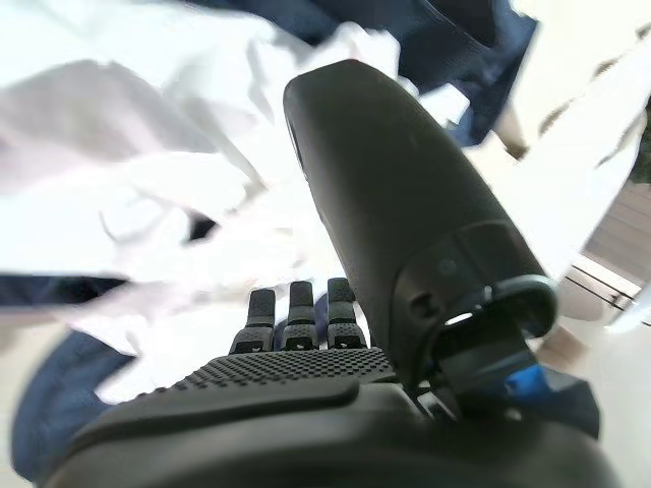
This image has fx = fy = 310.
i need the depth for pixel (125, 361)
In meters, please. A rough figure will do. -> 0.25 m.
